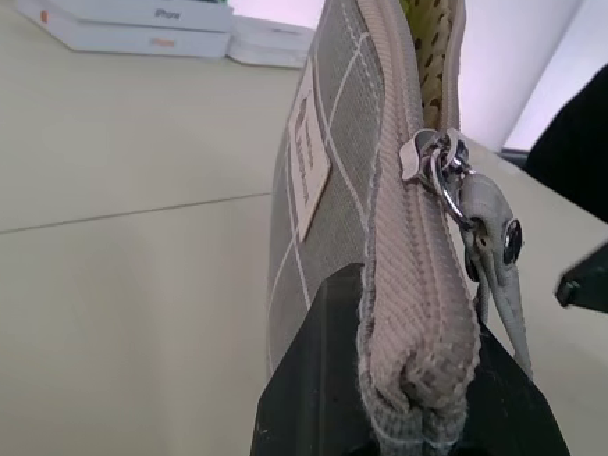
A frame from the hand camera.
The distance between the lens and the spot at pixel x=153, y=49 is 511 mm.
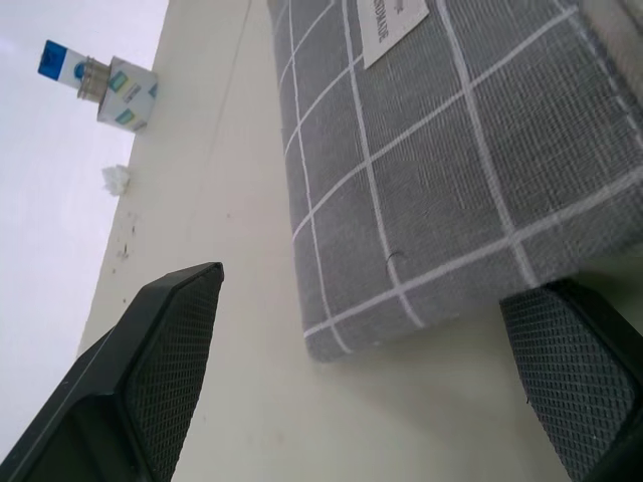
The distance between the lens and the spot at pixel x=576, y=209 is 63 mm.
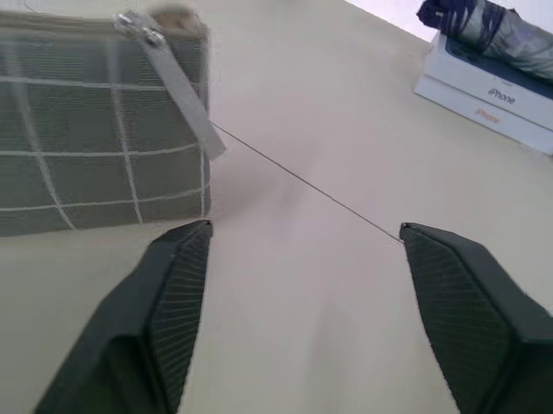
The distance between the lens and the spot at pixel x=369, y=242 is 258 mm.
